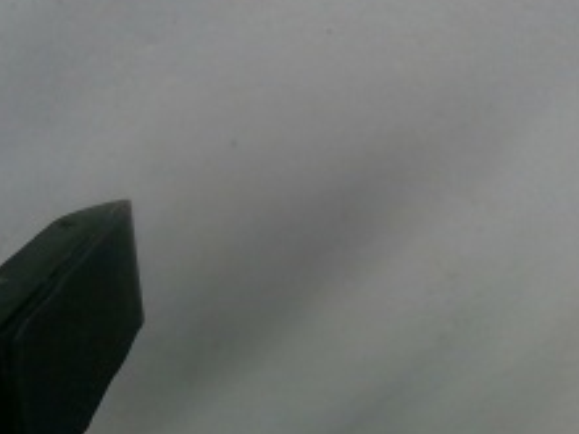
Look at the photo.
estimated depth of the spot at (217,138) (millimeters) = 134
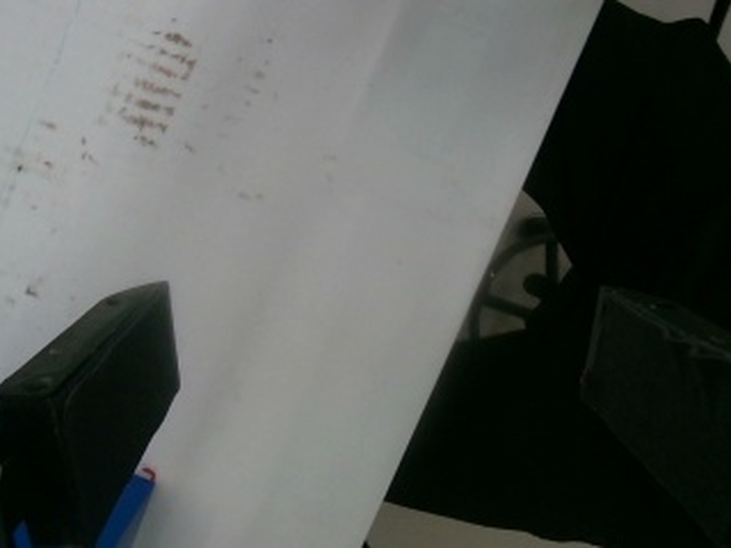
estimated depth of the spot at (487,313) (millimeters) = 905
